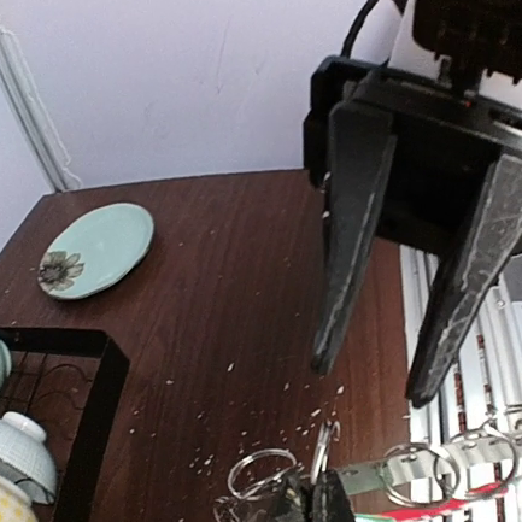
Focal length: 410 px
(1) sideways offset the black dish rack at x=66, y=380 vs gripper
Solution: left by 276 millimeters
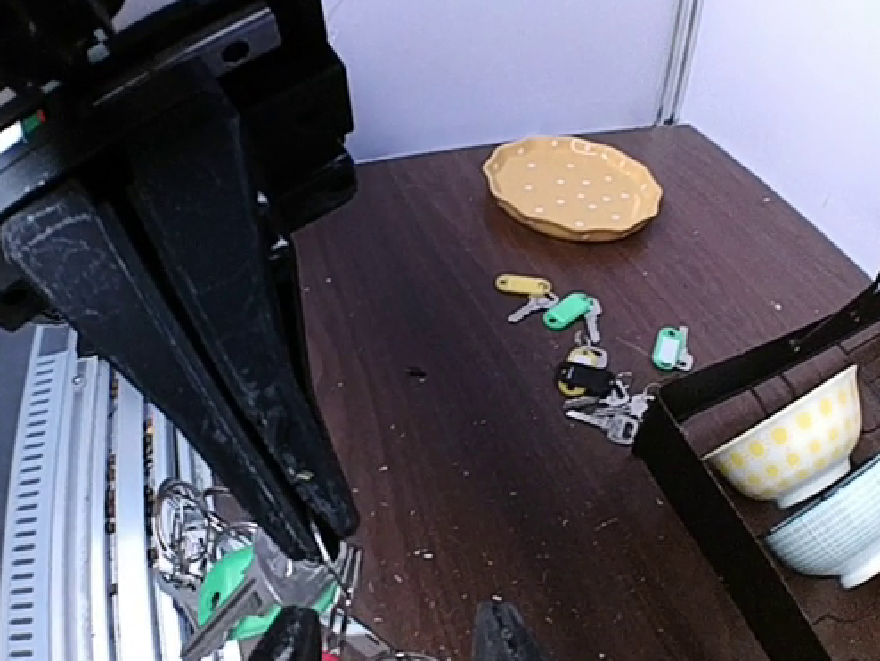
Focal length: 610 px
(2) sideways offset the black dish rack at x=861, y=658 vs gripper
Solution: right by 290 millimeters
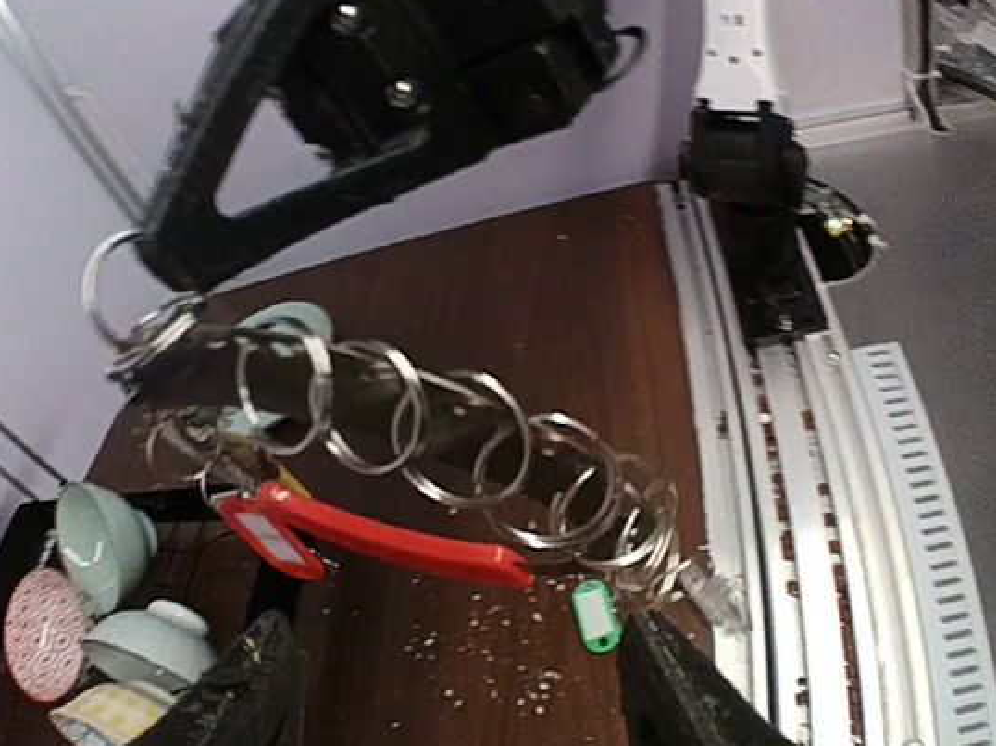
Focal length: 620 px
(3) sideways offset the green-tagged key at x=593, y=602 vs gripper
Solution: right by 80 millimeters
